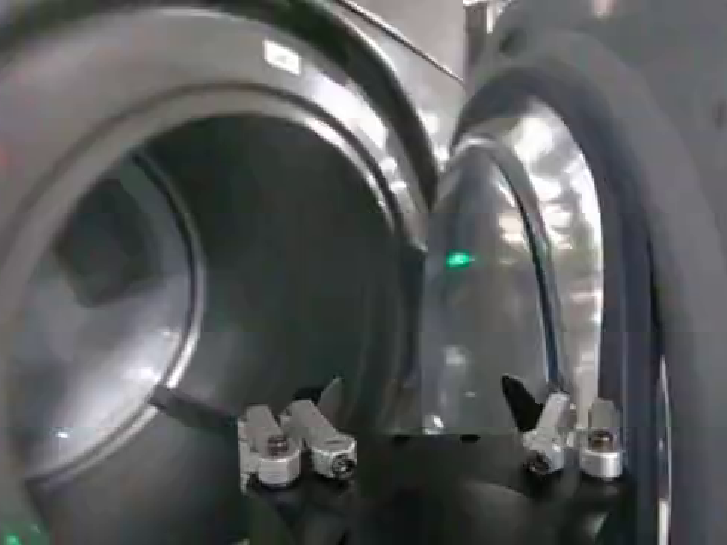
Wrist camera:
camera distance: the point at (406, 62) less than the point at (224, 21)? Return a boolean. false
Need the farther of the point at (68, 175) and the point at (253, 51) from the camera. the point at (253, 51)
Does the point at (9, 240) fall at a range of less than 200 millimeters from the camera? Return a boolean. false
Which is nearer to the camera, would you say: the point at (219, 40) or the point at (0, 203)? the point at (0, 203)
